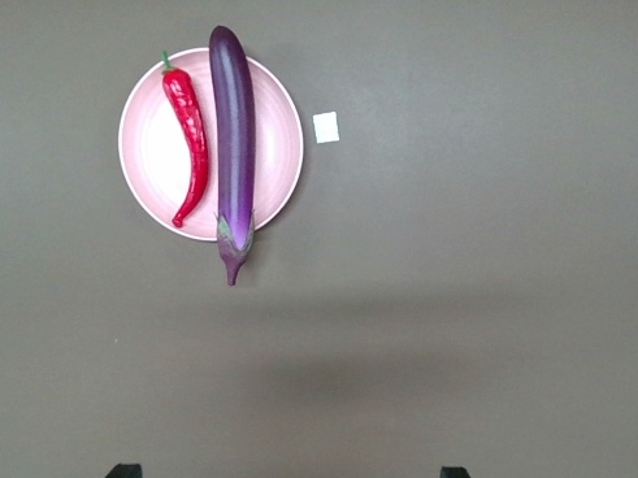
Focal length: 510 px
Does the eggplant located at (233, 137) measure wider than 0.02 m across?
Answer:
yes
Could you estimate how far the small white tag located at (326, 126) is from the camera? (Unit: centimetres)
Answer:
54 cm
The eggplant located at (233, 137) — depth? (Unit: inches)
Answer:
19 in
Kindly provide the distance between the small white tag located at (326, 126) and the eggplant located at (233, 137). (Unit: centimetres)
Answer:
11 cm
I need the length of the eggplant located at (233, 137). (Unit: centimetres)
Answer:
23 cm
